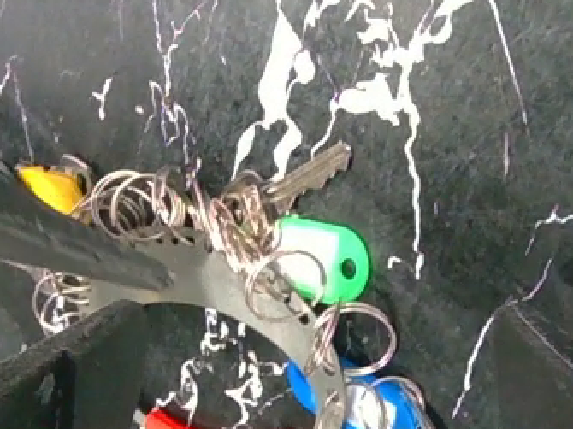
Where along the depth axis is the spot at column 233, row 327, counting from the camera? Round it.
24 cm
which is deeper the spot at column 195, row 414 or the spot at column 476, row 361
the spot at column 195, row 414
How far is the spot at column 298, row 414 from me, looking through this camera? Round it.
23 cm
The spot at column 537, row 428 is how far from the camera? Round it.
11 cm
Which has more distance from the camera: the spot at column 490, row 82 or the spot at column 110, row 74?
the spot at column 110, row 74
